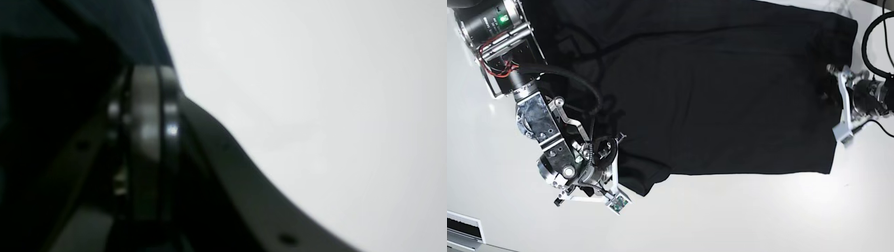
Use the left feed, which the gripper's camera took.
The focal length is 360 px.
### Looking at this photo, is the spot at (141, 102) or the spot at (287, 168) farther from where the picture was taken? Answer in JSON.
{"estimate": "spot at (287, 168)"}

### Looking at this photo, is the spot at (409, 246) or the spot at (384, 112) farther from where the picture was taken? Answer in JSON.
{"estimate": "spot at (409, 246)"}

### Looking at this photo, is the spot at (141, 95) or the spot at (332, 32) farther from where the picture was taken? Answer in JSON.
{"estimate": "spot at (332, 32)"}

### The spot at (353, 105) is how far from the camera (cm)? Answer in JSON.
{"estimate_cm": 27.4}

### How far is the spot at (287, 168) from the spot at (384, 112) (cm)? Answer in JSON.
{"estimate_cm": 9.2}

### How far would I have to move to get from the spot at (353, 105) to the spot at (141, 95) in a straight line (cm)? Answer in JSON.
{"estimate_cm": 21.1}

